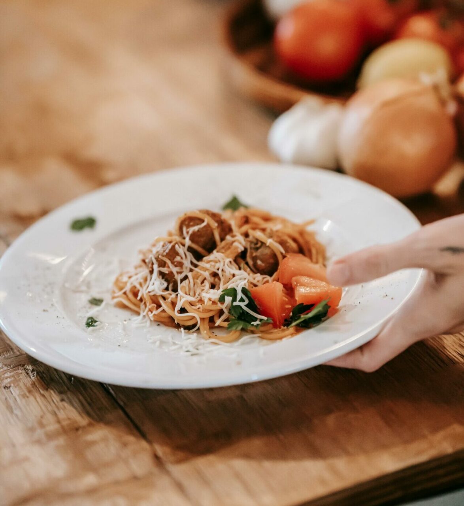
the pasta with tomato sauce distance to camera: 61.5 centimeters
true width of the onion at (x=397, y=136): 8.9 centimeters
the pasta with tomato sauce end-to-end length: 14.6 centimeters
